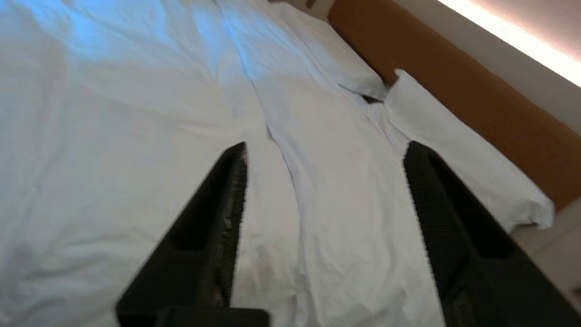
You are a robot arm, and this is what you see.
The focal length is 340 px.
- the spot at (55, 247) camera range: 41 cm
- the spot at (133, 123) depth value: 58 cm
- the spot at (273, 196) observed depth: 64 cm
